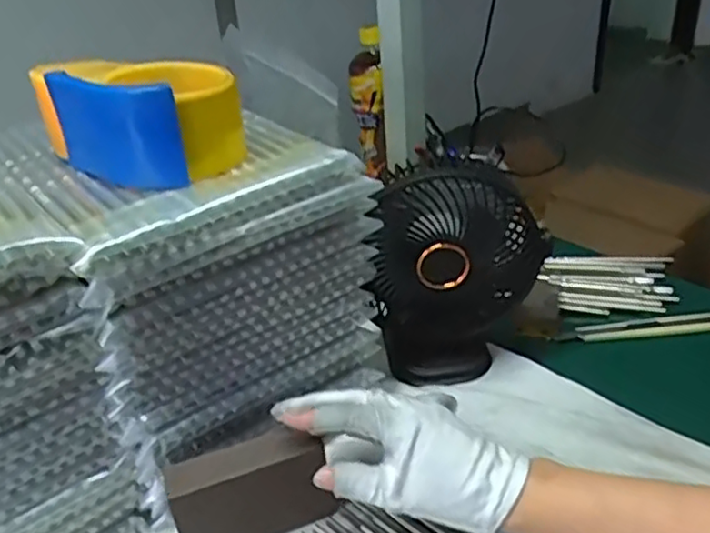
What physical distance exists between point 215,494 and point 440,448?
0.466 ft

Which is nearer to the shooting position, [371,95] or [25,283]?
[25,283]

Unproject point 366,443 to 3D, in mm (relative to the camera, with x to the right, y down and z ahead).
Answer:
(7, 105, 409)

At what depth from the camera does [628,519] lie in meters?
0.373

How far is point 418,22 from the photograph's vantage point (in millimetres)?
678

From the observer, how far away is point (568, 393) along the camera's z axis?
1.743 ft

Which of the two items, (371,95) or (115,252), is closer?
(115,252)

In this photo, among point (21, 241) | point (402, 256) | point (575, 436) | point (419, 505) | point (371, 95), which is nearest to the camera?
point (21, 241)

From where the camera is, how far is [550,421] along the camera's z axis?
50.7 cm

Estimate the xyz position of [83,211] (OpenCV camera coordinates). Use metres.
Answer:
(-0.155, -0.031, 0.397)

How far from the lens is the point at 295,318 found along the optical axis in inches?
18.35

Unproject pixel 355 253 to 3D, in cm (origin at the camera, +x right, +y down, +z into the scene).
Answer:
(0.1, -0.9, 47.7)

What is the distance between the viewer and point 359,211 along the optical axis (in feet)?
1.558

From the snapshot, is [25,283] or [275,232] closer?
[25,283]

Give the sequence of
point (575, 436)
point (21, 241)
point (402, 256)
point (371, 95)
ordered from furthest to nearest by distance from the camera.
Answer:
point (371, 95) > point (402, 256) > point (575, 436) > point (21, 241)

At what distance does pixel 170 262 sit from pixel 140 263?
0.016 m

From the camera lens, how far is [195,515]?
1.390 ft

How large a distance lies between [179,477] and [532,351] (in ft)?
1.014

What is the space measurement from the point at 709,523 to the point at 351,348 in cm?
25.3

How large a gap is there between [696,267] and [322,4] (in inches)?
35.69

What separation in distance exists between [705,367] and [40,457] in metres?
0.505

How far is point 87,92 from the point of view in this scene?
0.407m

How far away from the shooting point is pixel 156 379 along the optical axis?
423 mm
